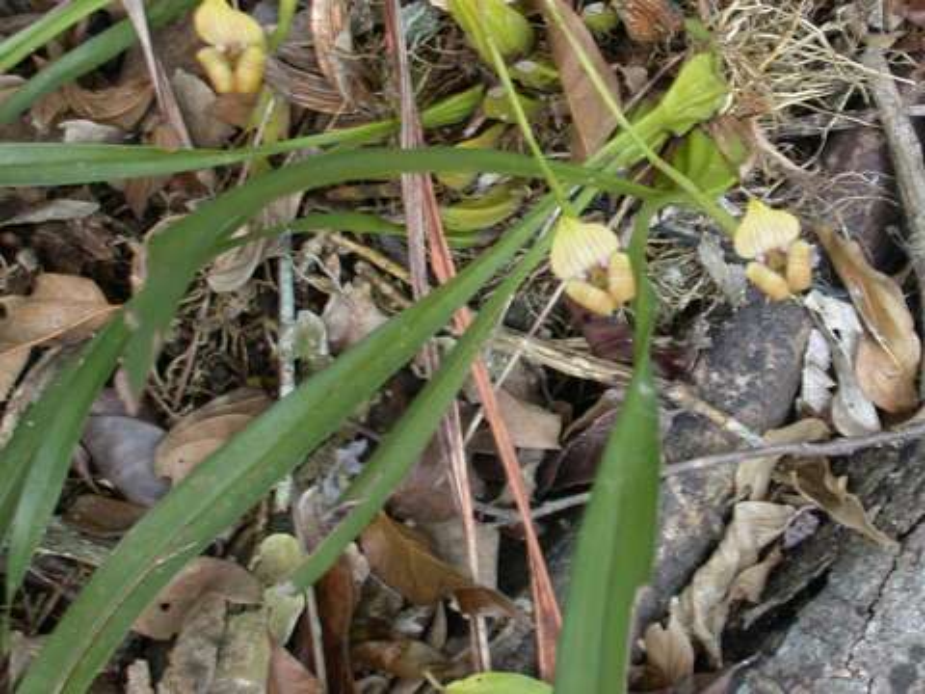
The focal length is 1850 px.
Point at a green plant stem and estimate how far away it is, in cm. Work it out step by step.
Pixel: (527, 126)
Endpoints: (478, 2), (567, 214)
Span in pixels = sqrt((567 - 478)**2 + (214 - 2)**2) = 230 px
Actual span ~ 8.1 cm
Distance = focal length * actual span / span in pixels = 1850 * 8.1 / 230 = 65.2 cm
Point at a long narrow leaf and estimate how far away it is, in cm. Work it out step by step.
Pixel: (268, 187)
Endpoints: (130, 311), (611, 176)
Span in pixels = sqrt((611 - 130)**2 + (311 - 176)**2) = 500 px
Actual span ~ 17.0 cm
Distance = focal length * actual span / span in pixels = 1850 * 17.0 / 500 = 62.9 cm
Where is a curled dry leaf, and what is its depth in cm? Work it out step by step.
Pixel: (881, 324)
Endpoints: (831, 230), (908, 409)
Span in pixels = sqrt((908 - 831)**2 + (409 - 230)**2) = 195 px
Actual span ~ 7.8 cm
Distance = focal length * actual span / span in pixels = 1850 * 7.8 / 195 = 74.0 cm
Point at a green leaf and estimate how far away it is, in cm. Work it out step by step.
Pixel: (413, 428)
Endpoints: (293, 590), (548, 236)
Span in pixels = sqrt((548 - 293)**2 + (590 - 236)**2) = 436 px
Actual span ~ 15.3 cm
Distance = focal length * actual span / span in pixels = 1850 * 15.3 / 436 = 64.9 cm
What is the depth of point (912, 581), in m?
0.698
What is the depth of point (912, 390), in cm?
74.1
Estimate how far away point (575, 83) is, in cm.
72.8
